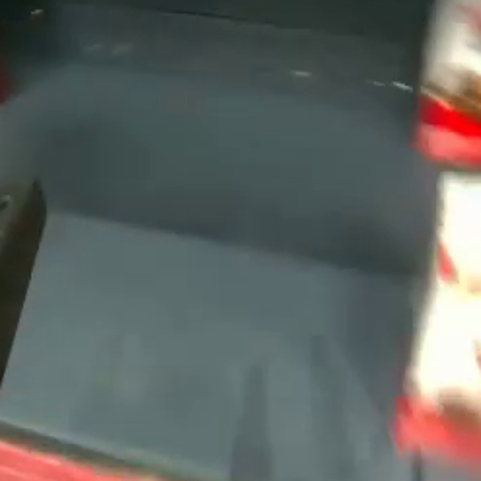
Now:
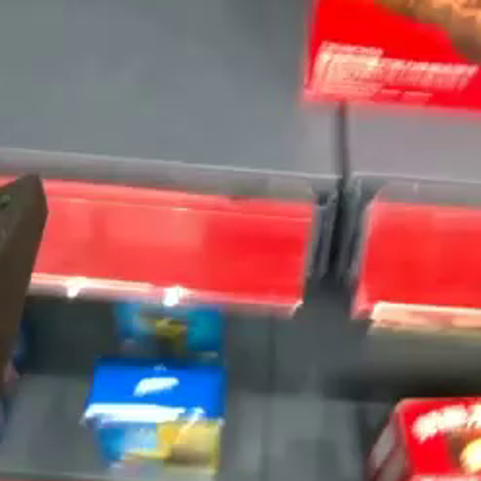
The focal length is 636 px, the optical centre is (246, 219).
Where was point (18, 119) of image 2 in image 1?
[185, 443]
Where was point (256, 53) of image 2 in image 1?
[367, 398]
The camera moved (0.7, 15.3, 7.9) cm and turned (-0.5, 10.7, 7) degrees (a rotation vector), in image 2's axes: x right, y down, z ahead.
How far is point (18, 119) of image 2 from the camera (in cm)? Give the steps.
Match in image 1: (185, 443)
Lens distortion: small
Without the rotation = (185, 443) rotated by (0.5, -10.7, -7) degrees = (91, 457)
Shift in y = 457 − 119 = 338 px
Pixels from centre = 457 − 219 = 238 px
Depth = (focal length × move down − pixels from centre × move ahead) / shift = (636 × 15.3 − 238 × 7.9) / 338 = (9730.8 − 1880.2) / 338 = 7850.6 / 338 = 23.2 cm
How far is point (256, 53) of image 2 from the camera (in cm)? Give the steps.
Match in image 1: (367, 398)
Lens distortion: small
Without the rotation = (367, 398) rotated by (0.5, -10.7, -7) degrees = (267, 380)
Shift in y = 380 − 53 = 327 px
Pixels from centre = 380 − 219 = 161 px
Depth = (focal length × move down − pixels from centre × move ahead) / shift = (636 × 15.3 − 161 × 7.9) / 327 = (9730.8 − 1271.9) / 327 = 8458.9 / 327 = 25.9 cm
